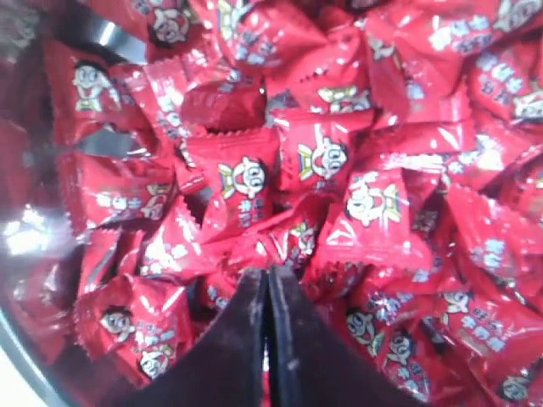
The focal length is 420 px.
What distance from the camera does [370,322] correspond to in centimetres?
13.5

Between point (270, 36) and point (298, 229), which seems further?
point (298, 229)

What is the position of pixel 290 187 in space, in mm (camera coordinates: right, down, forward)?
(6, 1, 130)

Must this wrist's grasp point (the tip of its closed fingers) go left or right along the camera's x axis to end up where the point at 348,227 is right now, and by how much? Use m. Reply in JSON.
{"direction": "right", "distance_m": 0.022}

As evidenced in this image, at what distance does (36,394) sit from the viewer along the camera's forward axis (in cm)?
14.3

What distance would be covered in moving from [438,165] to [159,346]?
0.112m

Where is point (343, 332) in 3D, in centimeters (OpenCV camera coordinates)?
(2.3, 4.7, 13.4)

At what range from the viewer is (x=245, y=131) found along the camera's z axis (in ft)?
0.421

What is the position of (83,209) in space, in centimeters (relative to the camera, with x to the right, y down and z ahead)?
(-6.0, 0.8, 13.5)

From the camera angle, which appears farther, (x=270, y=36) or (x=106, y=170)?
(x=106, y=170)

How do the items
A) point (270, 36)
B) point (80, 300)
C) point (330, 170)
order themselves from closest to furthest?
point (270, 36) → point (330, 170) → point (80, 300)

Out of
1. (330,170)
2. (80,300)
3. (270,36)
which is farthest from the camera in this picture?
(80,300)

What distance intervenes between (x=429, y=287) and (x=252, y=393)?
8.6 cm

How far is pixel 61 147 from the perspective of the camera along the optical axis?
131 mm

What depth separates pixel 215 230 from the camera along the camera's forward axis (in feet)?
0.422

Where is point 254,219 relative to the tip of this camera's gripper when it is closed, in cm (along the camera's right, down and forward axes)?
(-0.5, -2.2, 0.9)

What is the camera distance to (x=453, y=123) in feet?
0.374

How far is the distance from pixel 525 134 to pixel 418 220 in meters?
0.037

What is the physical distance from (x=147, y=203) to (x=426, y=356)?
0.348 feet

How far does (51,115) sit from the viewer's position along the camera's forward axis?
0.455 feet

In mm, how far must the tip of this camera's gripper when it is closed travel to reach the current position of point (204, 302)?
32

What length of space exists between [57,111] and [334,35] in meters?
0.087

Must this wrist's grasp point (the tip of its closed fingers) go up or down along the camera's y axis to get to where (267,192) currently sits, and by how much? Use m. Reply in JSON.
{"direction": "up", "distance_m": 0.030}

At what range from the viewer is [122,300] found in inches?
5.59

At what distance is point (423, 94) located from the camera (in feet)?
0.365
